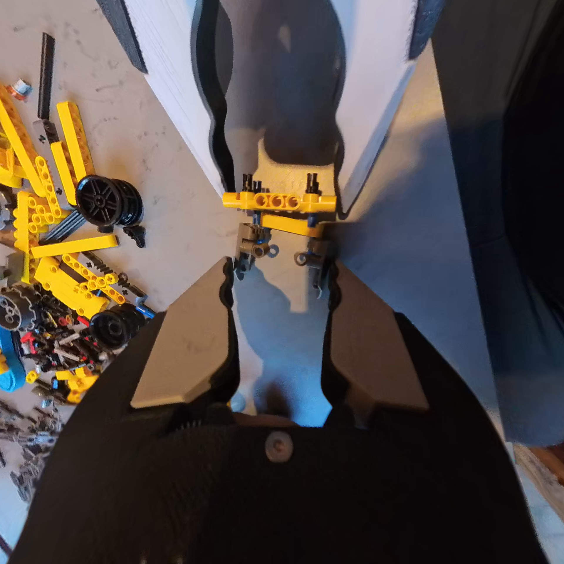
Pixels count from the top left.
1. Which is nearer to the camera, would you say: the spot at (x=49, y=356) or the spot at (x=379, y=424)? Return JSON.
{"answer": "spot at (x=379, y=424)"}
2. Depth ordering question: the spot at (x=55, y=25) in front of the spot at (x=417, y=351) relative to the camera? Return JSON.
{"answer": false}
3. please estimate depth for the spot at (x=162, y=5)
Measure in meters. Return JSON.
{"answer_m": 0.071}
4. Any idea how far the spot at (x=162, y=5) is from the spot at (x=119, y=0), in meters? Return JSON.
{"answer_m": 0.014}
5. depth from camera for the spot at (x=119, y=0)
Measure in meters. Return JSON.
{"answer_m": 0.071}
